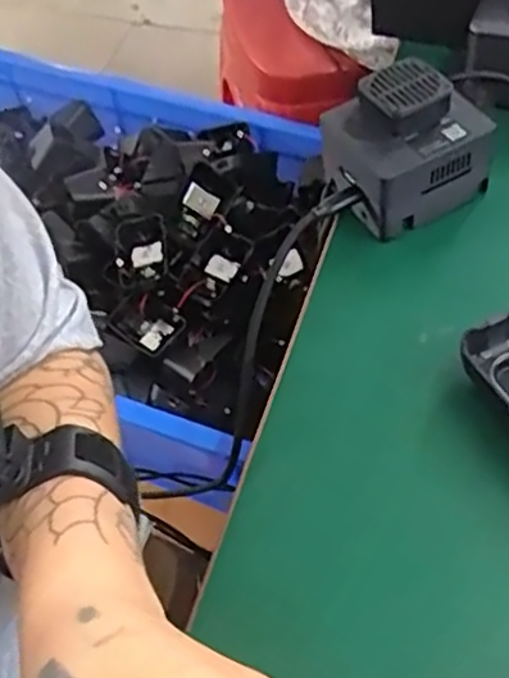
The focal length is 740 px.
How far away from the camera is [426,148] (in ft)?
1.410

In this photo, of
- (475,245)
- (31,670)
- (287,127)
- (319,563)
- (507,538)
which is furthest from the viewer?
(287,127)

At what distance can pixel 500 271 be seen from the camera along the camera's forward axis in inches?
16.84

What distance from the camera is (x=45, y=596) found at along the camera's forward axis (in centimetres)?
22.1

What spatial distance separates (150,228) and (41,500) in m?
0.443

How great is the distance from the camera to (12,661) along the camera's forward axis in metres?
0.351

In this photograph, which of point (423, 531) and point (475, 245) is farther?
point (475, 245)

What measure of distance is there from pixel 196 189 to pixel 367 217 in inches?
10.96

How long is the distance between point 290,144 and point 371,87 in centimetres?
39.7

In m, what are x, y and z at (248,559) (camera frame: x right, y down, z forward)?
(-0.003, 0.113, 0.365)

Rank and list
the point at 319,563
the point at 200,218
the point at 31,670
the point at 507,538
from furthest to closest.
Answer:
the point at 200,218, the point at 319,563, the point at 507,538, the point at 31,670

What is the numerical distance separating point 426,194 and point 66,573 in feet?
1.007

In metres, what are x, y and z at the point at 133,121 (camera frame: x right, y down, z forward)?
(-0.132, -0.235, 0.919)

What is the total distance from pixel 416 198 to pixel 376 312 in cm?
7.0

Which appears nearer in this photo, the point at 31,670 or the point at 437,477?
the point at 31,670

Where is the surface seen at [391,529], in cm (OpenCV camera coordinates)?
(6.8, 9.5, 35.1)

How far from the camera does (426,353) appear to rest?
0.393 m

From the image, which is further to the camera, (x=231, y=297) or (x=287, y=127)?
(x=287, y=127)

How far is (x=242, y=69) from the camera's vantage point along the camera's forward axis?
1112 mm

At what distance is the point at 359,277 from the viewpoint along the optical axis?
0.443 m

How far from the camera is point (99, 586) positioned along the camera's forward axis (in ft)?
0.743

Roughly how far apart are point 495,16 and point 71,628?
1.471ft

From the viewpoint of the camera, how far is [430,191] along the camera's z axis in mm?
441
